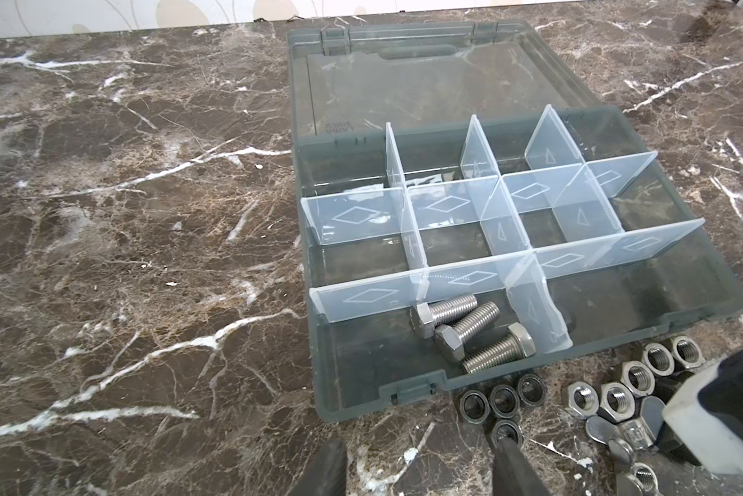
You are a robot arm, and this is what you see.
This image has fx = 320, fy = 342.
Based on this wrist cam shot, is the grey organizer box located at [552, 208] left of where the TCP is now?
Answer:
No
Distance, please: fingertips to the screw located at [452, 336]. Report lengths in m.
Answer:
The straight-line distance between the gripper tips and the screw located at [452, 336] is 0.127 metres.
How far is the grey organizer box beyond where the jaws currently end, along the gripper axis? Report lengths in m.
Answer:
The approach depth from the fingertips to the grey organizer box is about 0.231 metres.
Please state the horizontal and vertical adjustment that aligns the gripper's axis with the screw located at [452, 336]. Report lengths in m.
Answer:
The alignment correction needed for the screw located at [452, 336] in the gripper's own frame is 0.025 metres right and 0.044 metres down.
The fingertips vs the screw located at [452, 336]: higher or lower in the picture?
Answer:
The fingertips are lower in the picture.
